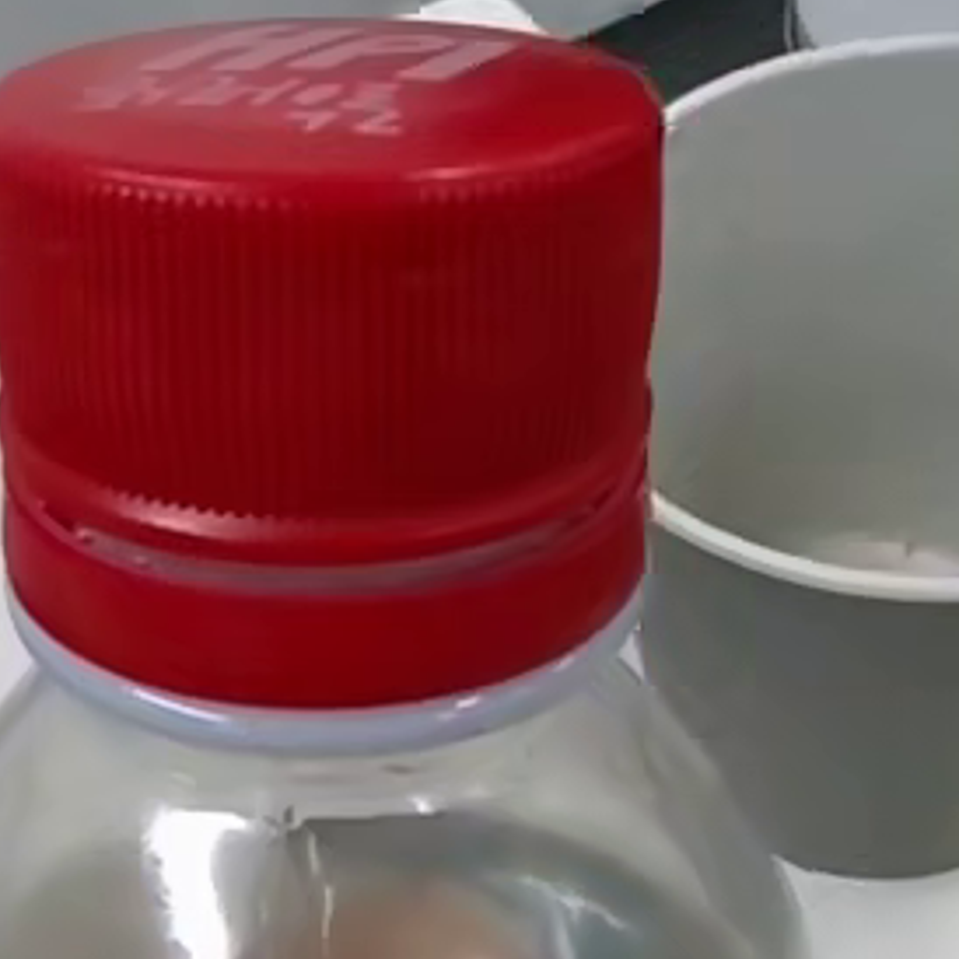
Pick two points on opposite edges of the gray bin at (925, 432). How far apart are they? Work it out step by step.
Actual size: about 28.4 cm
Edges: (908, 875), (948, 36)
Size in pixels = sqrt((948 - 908)^2 + (875 - 36)^2) = 840 px
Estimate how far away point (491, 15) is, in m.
0.883
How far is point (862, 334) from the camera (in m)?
0.508
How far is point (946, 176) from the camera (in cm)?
44.8
